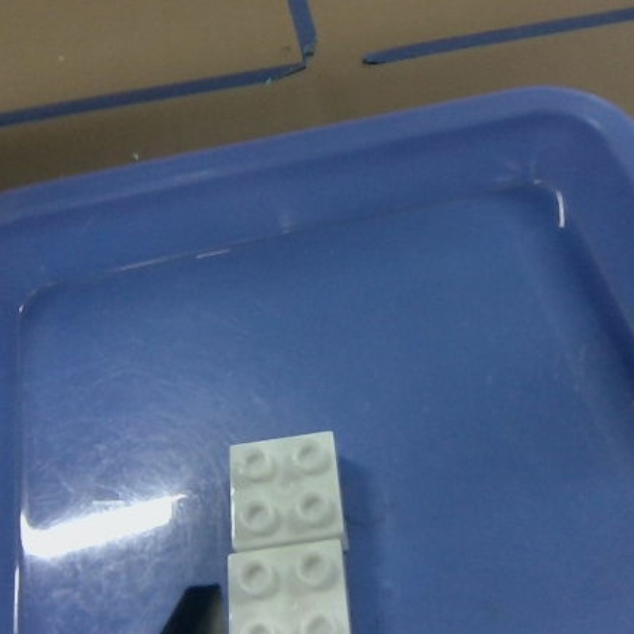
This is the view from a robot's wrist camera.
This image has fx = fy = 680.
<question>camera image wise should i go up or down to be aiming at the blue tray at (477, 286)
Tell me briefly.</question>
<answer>Direction: up.</answer>
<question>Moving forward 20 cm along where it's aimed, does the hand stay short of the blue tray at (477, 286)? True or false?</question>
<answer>false</answer>
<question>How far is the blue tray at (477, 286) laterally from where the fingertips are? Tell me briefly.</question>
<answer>2.6 cm to the right.</answer>
